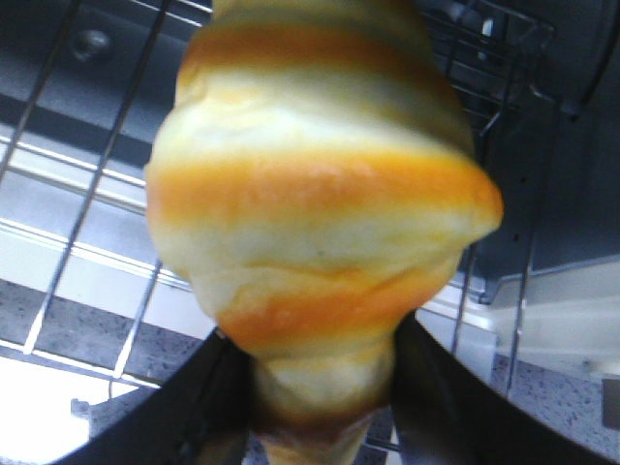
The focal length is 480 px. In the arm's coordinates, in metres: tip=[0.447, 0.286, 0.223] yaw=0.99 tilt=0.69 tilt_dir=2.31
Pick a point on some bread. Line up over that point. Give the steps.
Bread: pixel (320, 194)
Where the gripper would land: (319, 352)
Offset right in the image ~ -0.008 m
Offset up in the image ~ 0.025 m
Image right, in the arm's axes = (cos(yaw), sin(yaw)) = (cos(0.99), sin(0.99)) = (0.549, 0.836)
Image up, in the arm's axes = (-sin(yaw), cos(yaw)) = (-0.836, 0.549)
Move = offset right * image right + offset up * image up = -0.008 * (0.549, 0.836) + 0.025 * (-0.836, 0.549) = (-0.025, 0.007) m
Target = tip + move = (0.447, 0.286) + (-0.025, 0.007) = (0.422, 0.293) m
Distance to move = sqrt((-0.025)**2 + 0.007**2) = 0.026 m
Lined up already (within 0.02 m)? 0.026 >= 0.02, so no
